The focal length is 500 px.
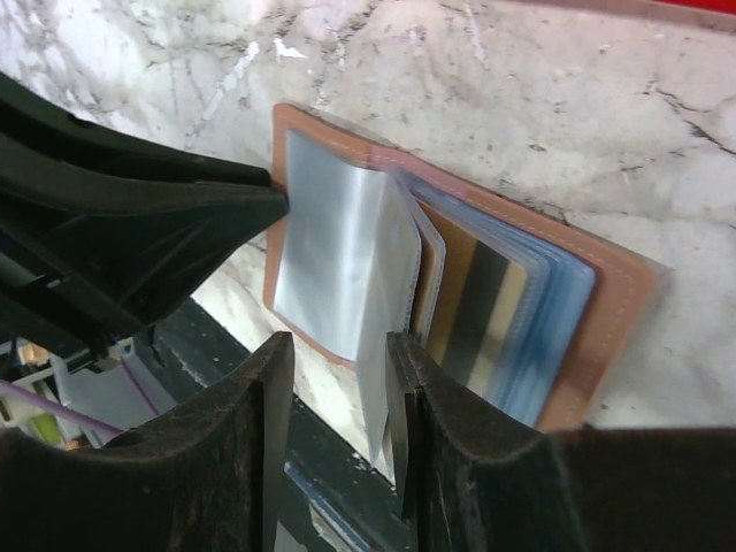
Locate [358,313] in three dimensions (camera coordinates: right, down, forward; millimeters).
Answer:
(-4, 16, 215)

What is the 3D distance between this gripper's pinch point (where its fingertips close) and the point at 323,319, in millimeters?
78

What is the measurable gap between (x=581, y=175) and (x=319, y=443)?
20.9 cm

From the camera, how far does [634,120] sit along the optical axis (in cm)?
12.2

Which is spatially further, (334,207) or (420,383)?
(334,207)

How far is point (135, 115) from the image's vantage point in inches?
12.21

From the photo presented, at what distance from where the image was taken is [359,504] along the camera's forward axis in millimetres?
271

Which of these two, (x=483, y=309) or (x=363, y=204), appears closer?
(x=483, y=309)

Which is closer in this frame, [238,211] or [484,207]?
[484,207]

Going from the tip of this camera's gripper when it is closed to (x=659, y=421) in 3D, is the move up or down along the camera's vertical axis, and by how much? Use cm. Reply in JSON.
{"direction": "down", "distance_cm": 2.2}

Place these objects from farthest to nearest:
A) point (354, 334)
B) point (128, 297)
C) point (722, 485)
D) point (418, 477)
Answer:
point (354, 334), point (128, 297), point (418, 477), point (722, 485)

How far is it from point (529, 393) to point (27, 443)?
14.5 centimetres

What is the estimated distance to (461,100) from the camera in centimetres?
15.2

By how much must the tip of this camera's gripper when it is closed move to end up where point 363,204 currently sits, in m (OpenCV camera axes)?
(0.007, -0.047, 0.042)

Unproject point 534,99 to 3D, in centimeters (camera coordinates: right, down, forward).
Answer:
(4.5, -4.8, 13.7)

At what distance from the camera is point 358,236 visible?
0.199 m

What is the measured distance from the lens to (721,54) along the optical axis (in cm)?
10.6

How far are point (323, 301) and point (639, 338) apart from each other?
12.8cm

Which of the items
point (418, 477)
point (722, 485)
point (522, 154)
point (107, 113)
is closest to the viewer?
point (722, 485)

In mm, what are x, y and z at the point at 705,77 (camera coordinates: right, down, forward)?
(74, -44, 109)

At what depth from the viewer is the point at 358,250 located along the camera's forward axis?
0.662 feet

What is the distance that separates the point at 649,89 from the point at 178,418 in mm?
124

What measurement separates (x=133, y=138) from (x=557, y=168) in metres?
0.152

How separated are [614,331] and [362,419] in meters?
0.138

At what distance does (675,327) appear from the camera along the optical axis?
0.425ft

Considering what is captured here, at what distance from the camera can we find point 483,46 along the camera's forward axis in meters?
0.142

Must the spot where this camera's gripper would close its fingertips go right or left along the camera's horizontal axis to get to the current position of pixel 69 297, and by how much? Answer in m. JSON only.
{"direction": "left", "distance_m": 0.092}
